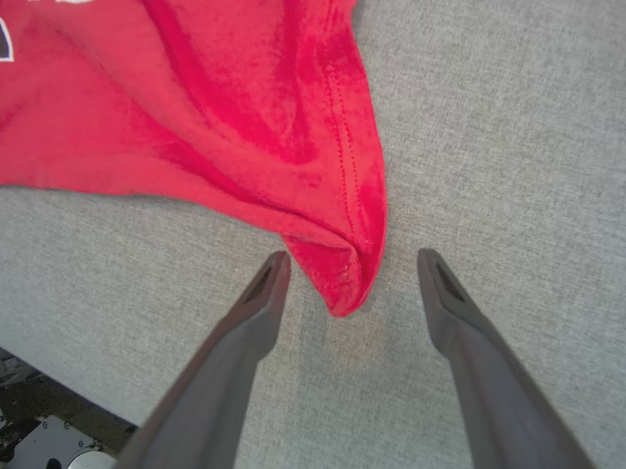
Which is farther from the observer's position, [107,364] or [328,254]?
[107,364]

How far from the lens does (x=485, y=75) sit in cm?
12.3

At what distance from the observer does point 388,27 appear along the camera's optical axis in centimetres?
13.3

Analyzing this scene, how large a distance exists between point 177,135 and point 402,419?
151mm

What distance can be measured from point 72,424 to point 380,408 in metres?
0.453

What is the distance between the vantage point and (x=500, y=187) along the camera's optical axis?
0.118 m

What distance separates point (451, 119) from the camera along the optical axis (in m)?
0.124

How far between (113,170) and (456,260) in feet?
0.512

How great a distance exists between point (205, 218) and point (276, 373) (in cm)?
7.4

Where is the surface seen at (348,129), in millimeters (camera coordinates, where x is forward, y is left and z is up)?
(130, -14, 43)

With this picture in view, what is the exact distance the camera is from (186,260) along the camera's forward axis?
148 millimetres

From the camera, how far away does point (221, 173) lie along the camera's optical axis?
142mm

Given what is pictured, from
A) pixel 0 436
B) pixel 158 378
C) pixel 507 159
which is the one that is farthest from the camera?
pixel 0 436

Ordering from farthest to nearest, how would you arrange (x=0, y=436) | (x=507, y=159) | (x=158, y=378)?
1. (x=0, y=436)
2. (x=158, y=378)
3. (x=507, y=159)

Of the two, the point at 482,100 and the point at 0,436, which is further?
the point at 0,436

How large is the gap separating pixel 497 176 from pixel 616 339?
0.075 m

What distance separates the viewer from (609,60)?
0.372ft

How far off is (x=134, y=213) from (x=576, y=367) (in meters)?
0.195

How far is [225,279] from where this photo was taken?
5.64 inches

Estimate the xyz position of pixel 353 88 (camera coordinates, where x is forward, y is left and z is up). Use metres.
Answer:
(0.131, -0.017, 0.060)

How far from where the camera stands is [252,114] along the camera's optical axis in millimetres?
139

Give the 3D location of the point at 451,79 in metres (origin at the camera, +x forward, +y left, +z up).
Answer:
(0.125, -0.056, 0.063)

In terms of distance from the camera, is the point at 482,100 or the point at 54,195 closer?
the point at 482,100
